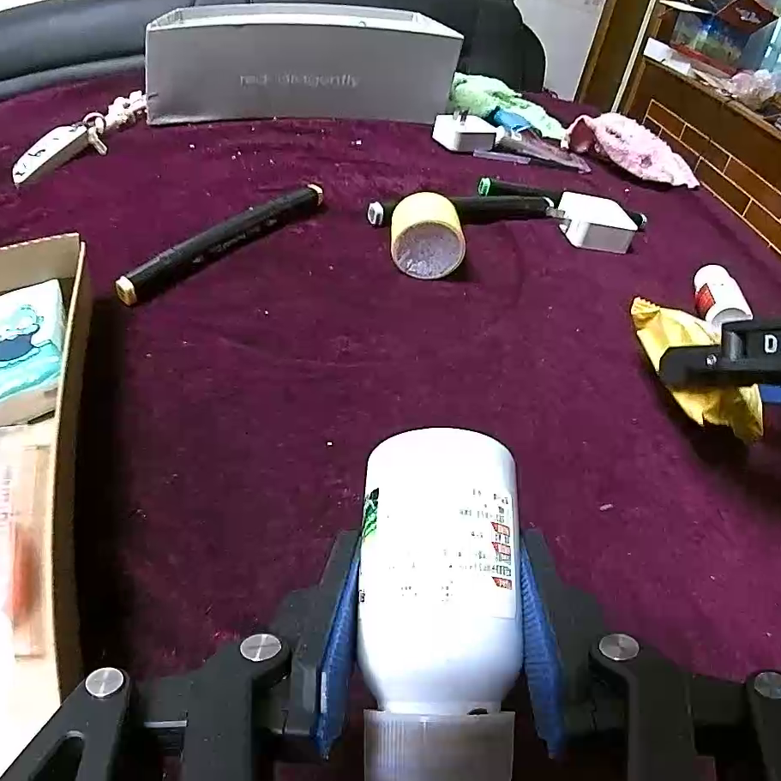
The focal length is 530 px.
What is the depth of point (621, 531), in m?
0.20
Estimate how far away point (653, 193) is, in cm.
48.4
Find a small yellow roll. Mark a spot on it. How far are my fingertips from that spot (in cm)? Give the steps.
Where the fingertips would meet: at (433, 552), depth: about 13.1 cm
Small yellow roll: at (424, 228), depth: about 26.4 cm
Ahead = object depth - fingertip depth = 26.4 - 13.1 = 13.3 cm
Right of the fingertips: about -0.5 cm
Down from the fingertips: about -13.3 cm
Total distance = sqrt(ahead^2 + right^2 + down^2) = sqrt(13.3^2 + (-0.5)^2 + (-13.3)^2) = 18.8 cm
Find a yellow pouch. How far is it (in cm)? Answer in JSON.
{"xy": [663, 328], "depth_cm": 24.7}
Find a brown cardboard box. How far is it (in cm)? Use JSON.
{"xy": [39, 676], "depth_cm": 11.4}
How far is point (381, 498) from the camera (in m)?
0.10
